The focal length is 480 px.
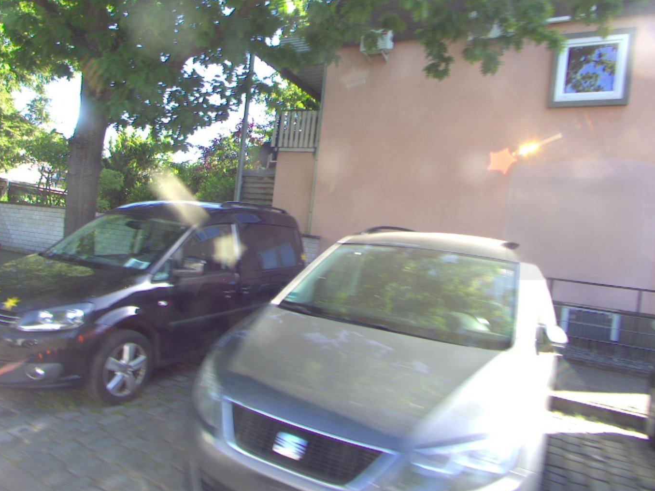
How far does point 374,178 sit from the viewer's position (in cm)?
1196

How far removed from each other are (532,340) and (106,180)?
593 inches

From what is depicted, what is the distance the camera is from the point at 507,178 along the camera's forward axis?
35.2ft

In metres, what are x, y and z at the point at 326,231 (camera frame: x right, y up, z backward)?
(-0.05, 0.36, -12.44)

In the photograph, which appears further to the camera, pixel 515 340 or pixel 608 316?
pixel 608 316

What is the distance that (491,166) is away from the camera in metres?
10.9

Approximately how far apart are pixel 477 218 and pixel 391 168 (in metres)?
2.33

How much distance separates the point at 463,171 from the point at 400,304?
773cm

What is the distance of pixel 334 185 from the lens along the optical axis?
12.4m

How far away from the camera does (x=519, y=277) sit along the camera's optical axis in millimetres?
3242

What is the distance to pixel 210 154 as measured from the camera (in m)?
24.4

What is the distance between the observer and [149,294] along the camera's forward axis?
4032mm

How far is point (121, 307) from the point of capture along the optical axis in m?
3.84

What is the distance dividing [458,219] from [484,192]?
793 millimetres

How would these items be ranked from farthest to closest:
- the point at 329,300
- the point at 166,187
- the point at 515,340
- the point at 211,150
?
the point at 166,187 > the point at 211,150 > the point at 329,300 > the point at 515,340

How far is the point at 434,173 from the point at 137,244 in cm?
754

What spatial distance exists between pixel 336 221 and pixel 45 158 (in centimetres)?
929

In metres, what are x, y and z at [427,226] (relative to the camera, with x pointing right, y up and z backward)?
(2.30, 0.42, -11.40)

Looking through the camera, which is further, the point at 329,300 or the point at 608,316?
the point at 608,316

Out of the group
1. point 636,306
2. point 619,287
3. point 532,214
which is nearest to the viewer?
point 619,287

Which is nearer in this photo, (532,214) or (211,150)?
(532,214)

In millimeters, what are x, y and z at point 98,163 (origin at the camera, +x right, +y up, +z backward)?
(-3828, 1322, -7665)

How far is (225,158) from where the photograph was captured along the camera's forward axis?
25331 mm
